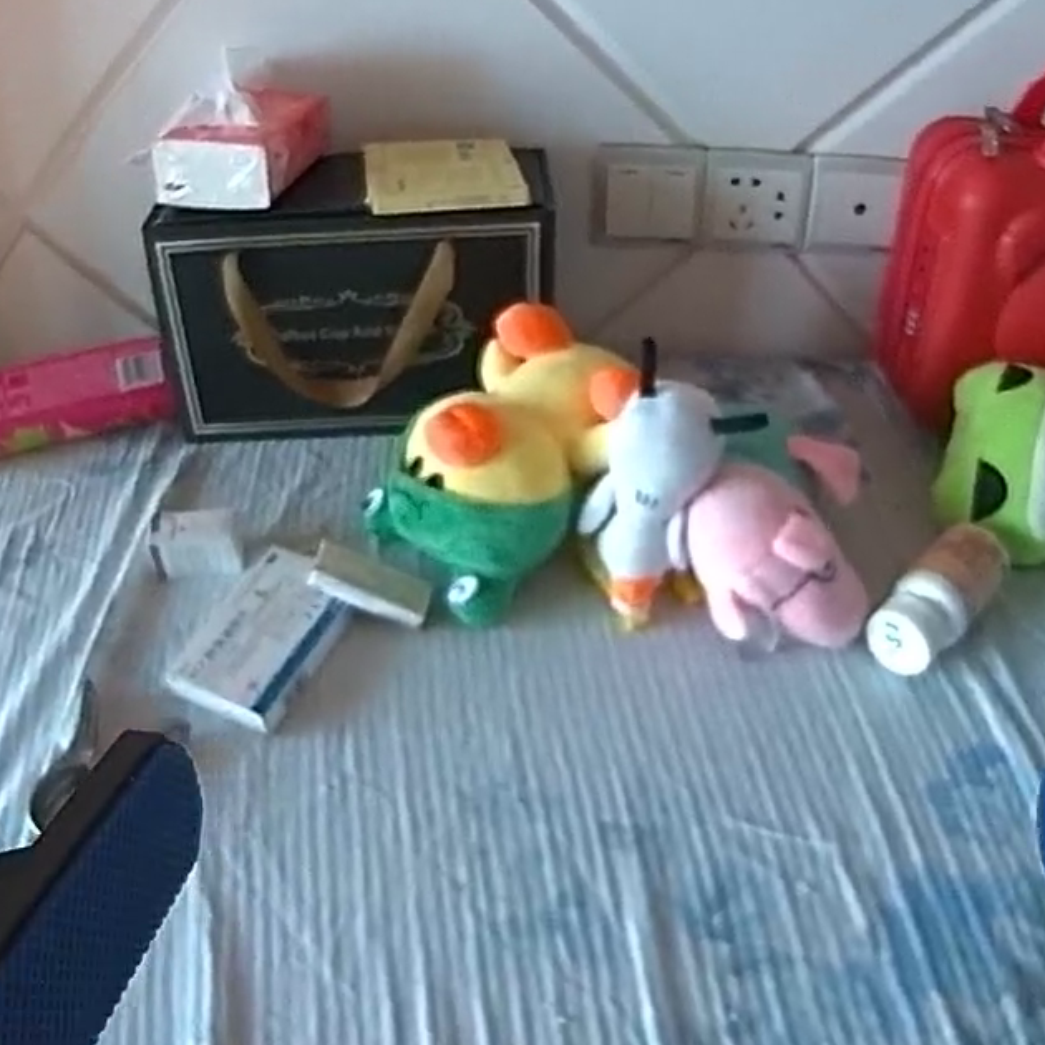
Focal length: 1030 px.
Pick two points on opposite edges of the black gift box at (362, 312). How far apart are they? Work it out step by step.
True span ≈ 20.7 cm
Edges: (336, 152), (383, 433)
Span in the image = sqrt((383 - 336)^2 + (433 - 152)^2) = 285 px
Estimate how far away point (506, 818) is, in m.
0.503
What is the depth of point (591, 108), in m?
0.737
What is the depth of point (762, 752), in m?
0.546
